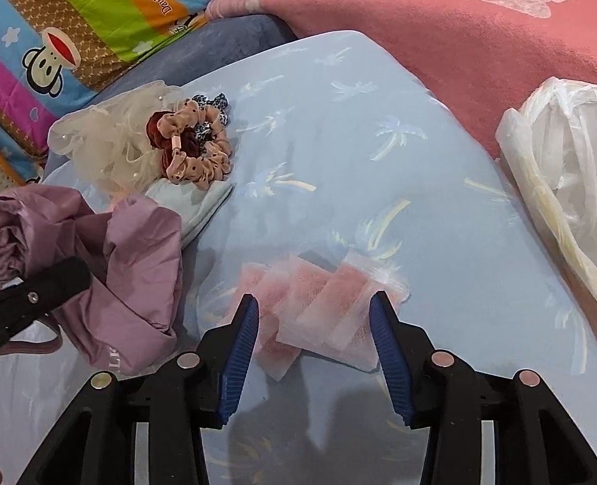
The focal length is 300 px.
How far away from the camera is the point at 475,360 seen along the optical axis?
0.109m

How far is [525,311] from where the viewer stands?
4.31 inches

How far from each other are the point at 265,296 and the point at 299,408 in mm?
61

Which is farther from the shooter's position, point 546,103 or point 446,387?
point 546,103

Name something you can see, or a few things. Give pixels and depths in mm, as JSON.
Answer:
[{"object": "pink blanket", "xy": [459, 22], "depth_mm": 252}, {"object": "beige spotted scrunchie", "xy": [198, 164], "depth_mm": 206}, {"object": "light blue sheet", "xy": [336, 120], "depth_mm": 229}]

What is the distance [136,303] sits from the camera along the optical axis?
138 mm

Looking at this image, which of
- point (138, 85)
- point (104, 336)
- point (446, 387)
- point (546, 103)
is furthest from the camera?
point (138, 85)

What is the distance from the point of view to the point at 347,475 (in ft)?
0.328

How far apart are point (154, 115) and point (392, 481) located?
11.44 inches

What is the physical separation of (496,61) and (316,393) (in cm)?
37.2

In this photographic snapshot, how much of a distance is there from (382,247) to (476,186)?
0.070 metres

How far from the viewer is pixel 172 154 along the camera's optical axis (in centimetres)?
19.8

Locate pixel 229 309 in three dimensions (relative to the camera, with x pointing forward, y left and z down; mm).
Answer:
(163, 39, 37)

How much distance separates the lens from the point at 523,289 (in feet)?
0.377

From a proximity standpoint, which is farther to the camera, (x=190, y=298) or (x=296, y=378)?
(x=190, y=298)

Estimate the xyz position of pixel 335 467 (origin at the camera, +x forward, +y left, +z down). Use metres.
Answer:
(0.104, -0.014, 0.097)

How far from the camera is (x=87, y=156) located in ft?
0.732

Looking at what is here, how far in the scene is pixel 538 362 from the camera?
95mm
